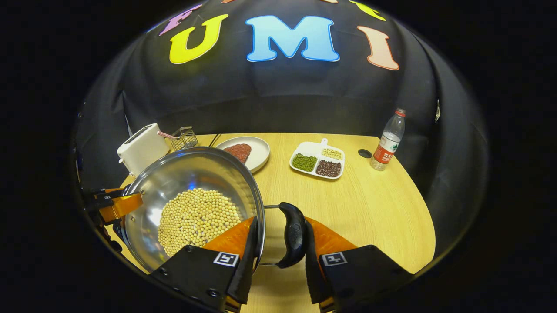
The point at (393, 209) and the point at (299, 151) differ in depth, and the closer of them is the point at (393, 209).
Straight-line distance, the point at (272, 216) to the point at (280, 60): 59 centimetres.
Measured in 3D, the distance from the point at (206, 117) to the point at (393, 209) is 82 centimetres.
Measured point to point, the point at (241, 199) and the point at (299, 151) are 31 centimetres apart.
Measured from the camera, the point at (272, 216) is 29 centimetres away.
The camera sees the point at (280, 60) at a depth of 40 centimetres.
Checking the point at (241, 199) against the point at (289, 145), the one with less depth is the point at (241, 199).
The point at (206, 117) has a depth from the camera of 58 centimetres.
